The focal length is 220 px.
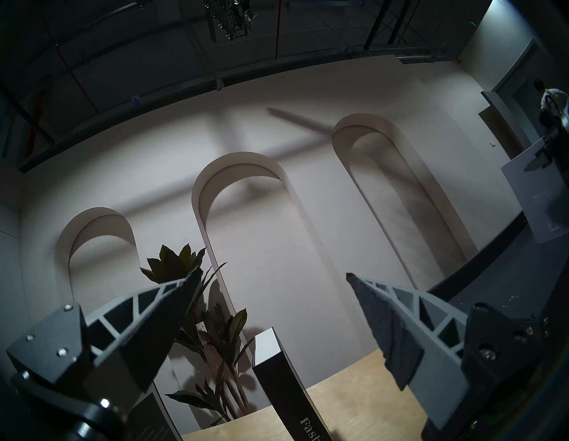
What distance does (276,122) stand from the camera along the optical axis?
76.53 inches

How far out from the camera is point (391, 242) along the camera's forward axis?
1.835 metres

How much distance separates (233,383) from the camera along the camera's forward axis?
4.081 feet

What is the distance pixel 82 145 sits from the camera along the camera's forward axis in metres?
1.768

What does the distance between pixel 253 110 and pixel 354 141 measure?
1.057 meters

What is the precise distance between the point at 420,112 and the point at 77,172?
3474 millimetres

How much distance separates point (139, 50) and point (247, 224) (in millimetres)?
3234

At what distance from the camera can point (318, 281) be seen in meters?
1.690

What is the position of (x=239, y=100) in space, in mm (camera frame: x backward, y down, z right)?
(-2011, -1142, -382)

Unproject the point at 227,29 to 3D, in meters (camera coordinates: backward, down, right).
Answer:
(-0.914, -0.917, -0.251)

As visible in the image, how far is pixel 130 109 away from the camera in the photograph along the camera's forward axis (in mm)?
1868

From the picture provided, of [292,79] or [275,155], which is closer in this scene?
[275,155]

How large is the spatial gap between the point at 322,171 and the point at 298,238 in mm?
601

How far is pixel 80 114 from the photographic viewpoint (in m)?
2.956

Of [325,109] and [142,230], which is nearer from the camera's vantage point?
[142,230]

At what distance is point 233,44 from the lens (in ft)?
10.774

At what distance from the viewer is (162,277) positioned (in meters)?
1.160

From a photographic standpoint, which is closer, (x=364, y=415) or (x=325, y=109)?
(x=364, y=415)

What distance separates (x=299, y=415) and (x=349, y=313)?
5.154 ft

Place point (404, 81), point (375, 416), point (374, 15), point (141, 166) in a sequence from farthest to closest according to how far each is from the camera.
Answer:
1. point (374, 15)
2. point (404, 81)
3. point (141, 166)
4. point (375, 416)

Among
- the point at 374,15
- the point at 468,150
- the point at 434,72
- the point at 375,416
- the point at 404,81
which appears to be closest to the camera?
the point at 375,416

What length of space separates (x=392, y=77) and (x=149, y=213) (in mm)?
2919

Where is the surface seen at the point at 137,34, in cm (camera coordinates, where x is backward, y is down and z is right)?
(-243.4, -263.3, -201.8)
